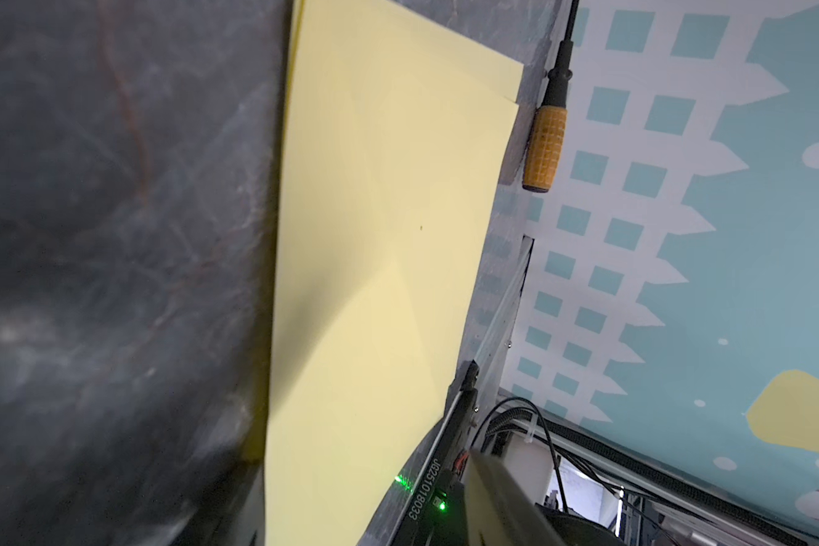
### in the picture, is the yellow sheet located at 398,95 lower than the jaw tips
no

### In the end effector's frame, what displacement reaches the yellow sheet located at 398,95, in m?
0.011 right, 0.074 up, 0.052 forward

